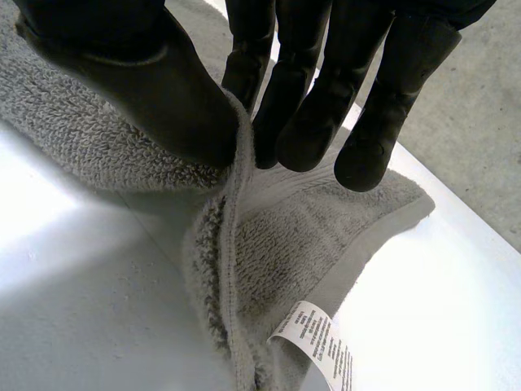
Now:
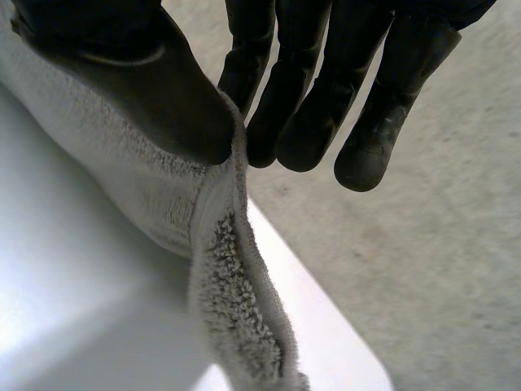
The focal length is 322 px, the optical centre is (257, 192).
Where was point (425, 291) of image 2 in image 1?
out of view
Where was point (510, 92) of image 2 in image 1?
out of view
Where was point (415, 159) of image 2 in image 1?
out of view
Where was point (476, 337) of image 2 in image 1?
out of view
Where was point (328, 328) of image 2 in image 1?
[496, 250]
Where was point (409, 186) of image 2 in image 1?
out of view
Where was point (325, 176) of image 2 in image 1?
[470, 61]
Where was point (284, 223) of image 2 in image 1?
[413, 134]
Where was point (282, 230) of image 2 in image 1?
[411, 144]
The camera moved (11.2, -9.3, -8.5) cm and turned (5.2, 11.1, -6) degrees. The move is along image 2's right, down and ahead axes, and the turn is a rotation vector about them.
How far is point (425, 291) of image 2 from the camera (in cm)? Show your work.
In image 1: out of view, so can't triangulate
Depth by eye: about 61.1 cm
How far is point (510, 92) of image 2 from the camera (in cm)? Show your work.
In image 1: out of view, so can't triangulate
Depth by eye: about 52.0 cm
